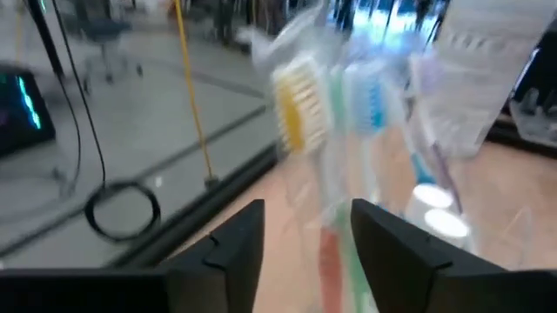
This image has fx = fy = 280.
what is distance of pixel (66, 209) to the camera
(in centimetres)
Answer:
141.6 centimetres.
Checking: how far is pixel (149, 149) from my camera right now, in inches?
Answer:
76.2 inches.
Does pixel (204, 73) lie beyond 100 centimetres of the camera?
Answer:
Yes.
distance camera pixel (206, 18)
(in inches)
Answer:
169.9 inches.
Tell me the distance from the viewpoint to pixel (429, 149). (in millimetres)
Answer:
197 millimetres.
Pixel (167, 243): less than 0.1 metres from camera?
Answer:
No.
